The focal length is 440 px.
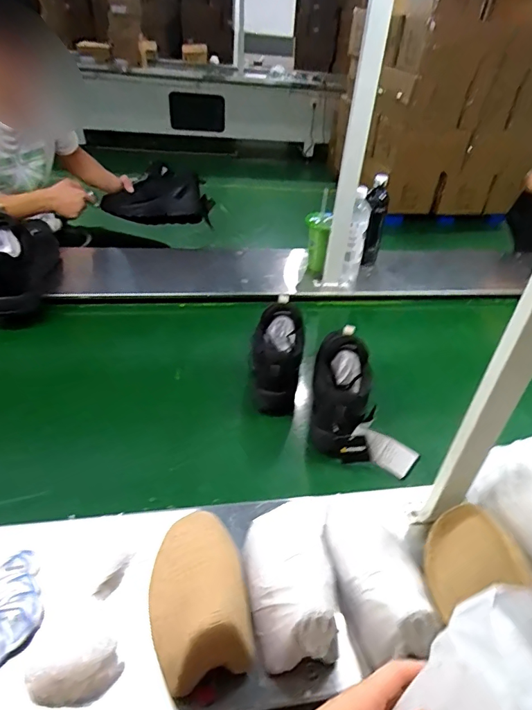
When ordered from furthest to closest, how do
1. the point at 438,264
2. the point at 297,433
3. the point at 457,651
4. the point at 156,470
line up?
the point at 438,264 → the point at 297,433 → the point at 156,470 → the point at 457,651

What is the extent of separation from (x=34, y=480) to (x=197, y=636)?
0.39 m

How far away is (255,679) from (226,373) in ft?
1.70

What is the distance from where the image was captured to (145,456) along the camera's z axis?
690 mm

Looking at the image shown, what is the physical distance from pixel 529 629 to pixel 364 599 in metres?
0.20

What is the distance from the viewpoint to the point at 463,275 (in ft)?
3.86

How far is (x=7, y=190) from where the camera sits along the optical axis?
1.22 meters

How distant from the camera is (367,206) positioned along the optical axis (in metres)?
1.01

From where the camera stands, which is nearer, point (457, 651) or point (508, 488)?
point (457, 651)

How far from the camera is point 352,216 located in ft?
3.30

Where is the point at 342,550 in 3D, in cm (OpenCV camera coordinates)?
(9.2, 23.3, 51.2)

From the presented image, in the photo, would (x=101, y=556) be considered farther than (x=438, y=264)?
No

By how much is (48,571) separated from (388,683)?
40.0cm

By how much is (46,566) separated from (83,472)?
16.5 centimetres

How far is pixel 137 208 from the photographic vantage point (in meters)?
1.33

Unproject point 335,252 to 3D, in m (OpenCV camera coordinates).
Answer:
(0.169, -0.244, 1.052)

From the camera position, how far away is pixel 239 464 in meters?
0.70

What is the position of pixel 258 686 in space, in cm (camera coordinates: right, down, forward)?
(-0.7, 33.5, 43.5)

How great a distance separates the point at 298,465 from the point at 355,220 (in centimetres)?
60.0

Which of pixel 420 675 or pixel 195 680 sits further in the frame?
pixel 195 680

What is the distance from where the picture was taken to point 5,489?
64.0 cm

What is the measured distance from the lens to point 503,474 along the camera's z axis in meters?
0.53

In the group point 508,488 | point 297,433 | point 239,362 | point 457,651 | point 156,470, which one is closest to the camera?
point 457,651
